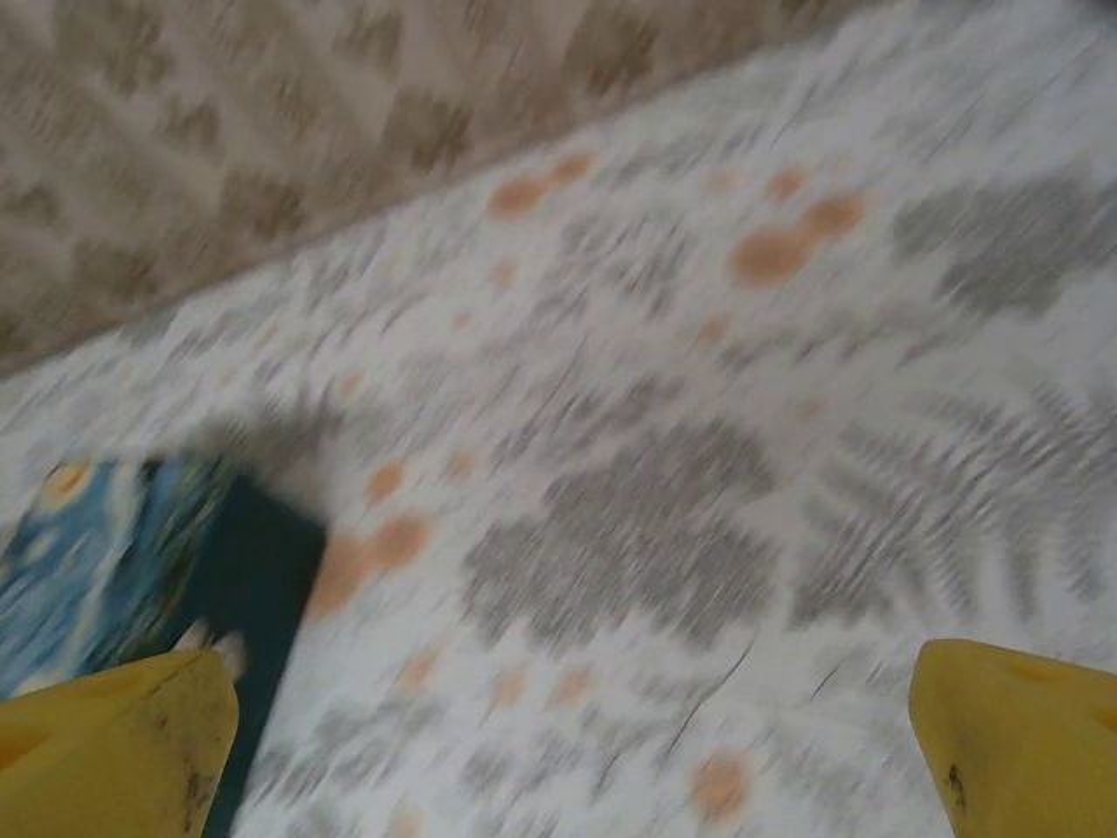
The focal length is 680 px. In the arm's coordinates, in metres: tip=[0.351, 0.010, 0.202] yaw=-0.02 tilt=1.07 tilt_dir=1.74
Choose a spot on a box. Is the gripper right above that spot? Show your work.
Box: pixel (121, 557)
Spot straight below the gripper: (747, 800)
Offset right in the image: about -0.247 m
Offset up in the image: about 0.099 m
Image right, in the arm's axes = (cos(yaw), sin(yaw)) = (cos(-0.02), sin(-0.02)) = (1.000, -0.020)
Image up, in the arm's axes = (-sin(yaw), cos(yaw)) = (0.020, 1.000)
Move = offset right * image right + offset up * image up = -0.247 * (1.000, -0.020) + 0.099 * (0.020, 1.000) = (-0.245, 0.104) m
New position = tip + move = (0.351, 0.010) + (-0.245, 0.104) = (0.106, 0.114) m
Distance to move = sqrt((-0.245)^2 + 0.104^2) = 0.266 m
Lined up (within 0.02 m)? 0.266 >= 0.02, so no
